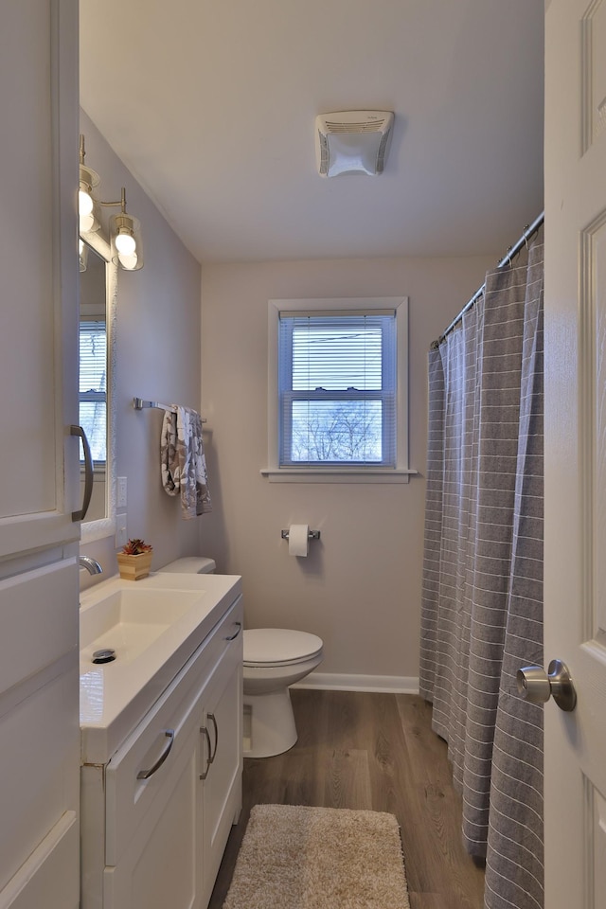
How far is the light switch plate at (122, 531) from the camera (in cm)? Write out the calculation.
Edges: (121, 513), (121, 548)
Real size: about 13.0 cm
Apparent size = 548 - 513 = 35 px
Focal length: about 480 px
Depth = focal length * real size / apparent size = 480 * 13.0 / 35 = 178.3 cm
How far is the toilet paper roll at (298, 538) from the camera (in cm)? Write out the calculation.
Edges: (298, 524), (298, 557)
Real size: about 17.4 cm
Apparent size = 557 - 524 = 33 px
Depth = focal length * real size / apparent size = 480 * 17.4 / 33 = 253.1 cm
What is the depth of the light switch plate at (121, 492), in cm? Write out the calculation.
Edges: (122, 476), (121, 508)
Real size: about 11.8 cm
Apparent size = sqrt((122 - 121)^2 + (508 - 476)^2) = 32 px
Depth = focal length * real size / apparent size = 480 * 11.8 / 32 = 177.0 cm
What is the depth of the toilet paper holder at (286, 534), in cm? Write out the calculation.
Edges: (280, 534), (320, 534)
Real size: about 22.1 cm
Apparent size = 320 - 280 = 40 px
Depth = focal length * real size / apparent size = 480 * 22.1 / 40 = 265.2 cm
